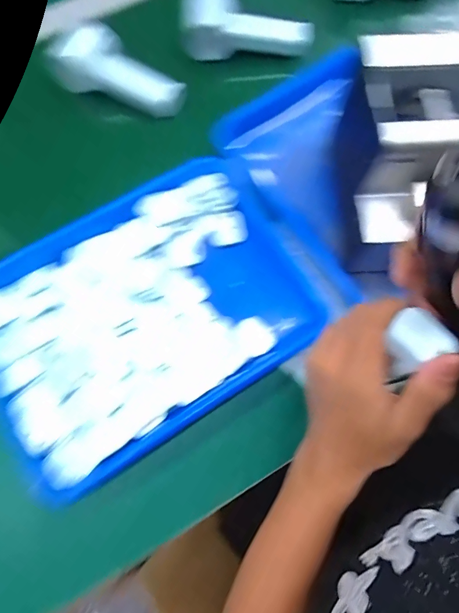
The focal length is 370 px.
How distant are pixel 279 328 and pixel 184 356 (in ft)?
0.344

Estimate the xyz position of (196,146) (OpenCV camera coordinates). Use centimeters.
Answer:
(-5.3, -25.1, 57.6)

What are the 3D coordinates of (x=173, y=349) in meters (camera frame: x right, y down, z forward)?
(-0.058, 0.045, 0.381)

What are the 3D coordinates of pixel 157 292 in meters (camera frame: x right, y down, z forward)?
(-0.077, -0.015, 0.396)

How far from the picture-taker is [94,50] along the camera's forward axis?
0.463 metres

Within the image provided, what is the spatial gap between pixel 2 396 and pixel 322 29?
2.436 ft

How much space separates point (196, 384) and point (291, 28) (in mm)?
496

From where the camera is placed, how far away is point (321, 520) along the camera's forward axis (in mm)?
284

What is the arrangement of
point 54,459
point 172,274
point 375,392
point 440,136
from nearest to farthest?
point 375,392 → point 440,136 → point 54,459 → point 172,274

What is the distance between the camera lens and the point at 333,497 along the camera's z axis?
0.910ft

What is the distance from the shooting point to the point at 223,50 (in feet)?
1.664

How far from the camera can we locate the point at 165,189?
41.9 cm

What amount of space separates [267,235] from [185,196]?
104 millimetres

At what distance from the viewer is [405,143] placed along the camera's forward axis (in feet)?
0.989

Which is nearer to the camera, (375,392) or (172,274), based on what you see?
(375,392)

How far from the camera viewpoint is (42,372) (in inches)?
14.29

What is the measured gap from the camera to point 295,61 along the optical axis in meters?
0.524

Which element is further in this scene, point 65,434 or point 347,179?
point 347,179

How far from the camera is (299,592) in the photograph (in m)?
0.283

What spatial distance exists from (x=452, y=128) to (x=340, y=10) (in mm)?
438

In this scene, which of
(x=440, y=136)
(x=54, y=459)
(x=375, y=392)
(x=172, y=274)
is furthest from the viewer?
(x=172, y=274)

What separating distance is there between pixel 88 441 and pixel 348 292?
30.1 cm

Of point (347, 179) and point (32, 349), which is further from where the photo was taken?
point (347, 179)
